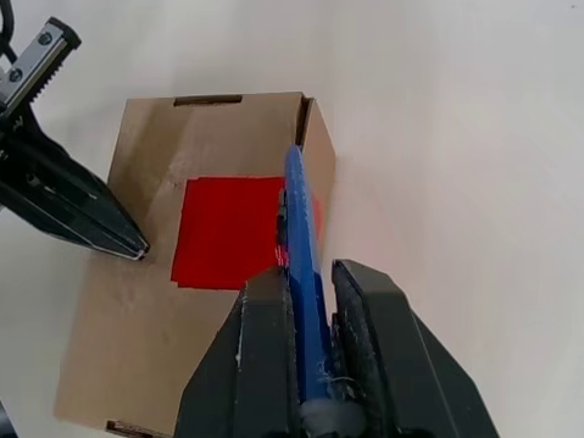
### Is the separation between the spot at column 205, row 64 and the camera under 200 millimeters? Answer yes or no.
no

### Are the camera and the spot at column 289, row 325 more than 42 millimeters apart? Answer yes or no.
yes

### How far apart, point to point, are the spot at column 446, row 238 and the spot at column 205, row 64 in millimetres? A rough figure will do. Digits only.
188

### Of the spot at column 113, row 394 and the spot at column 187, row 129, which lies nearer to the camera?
spot at column 113, row 394

